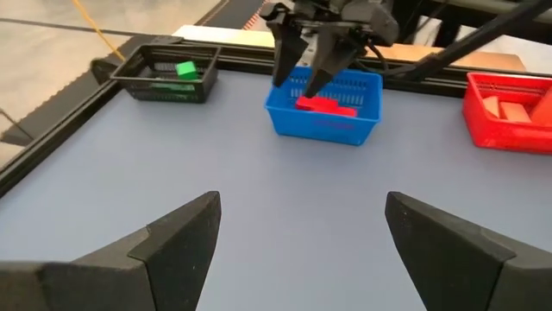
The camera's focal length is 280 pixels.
Is the green block located on the left relative to the gripper in this image? Yes or no?
yes
Find the distance between the green block and the camera. [centimeters] Round it. Number only.
48
Give the vertical distance between the gripper's pointing direction and the green block in the hand-mounted camera view. [centimeters] Round it. Number only. Positive means up.
3
